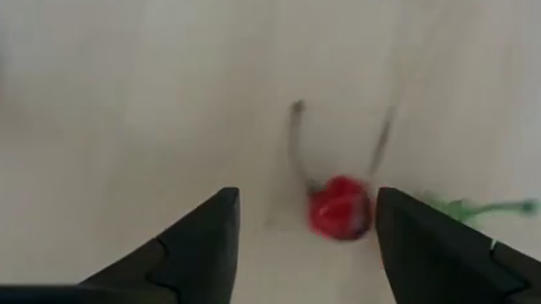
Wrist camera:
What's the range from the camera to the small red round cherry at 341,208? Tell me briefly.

Its depth is about 151 mm.

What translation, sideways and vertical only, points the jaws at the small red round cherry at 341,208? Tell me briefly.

It needs 19 mm right and 21 mm down.

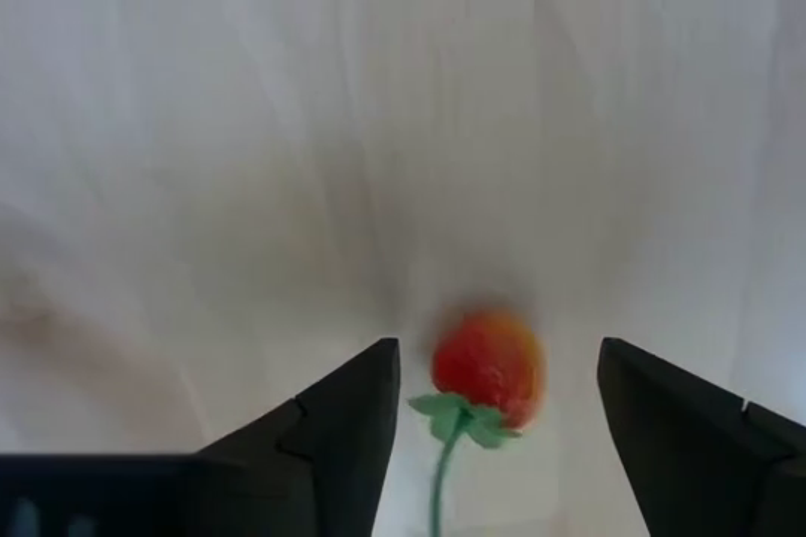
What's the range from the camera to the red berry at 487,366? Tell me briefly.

Its depth is about 108 mm.

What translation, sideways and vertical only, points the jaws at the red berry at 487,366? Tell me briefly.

It needs 0 mm left and 1 mm down.

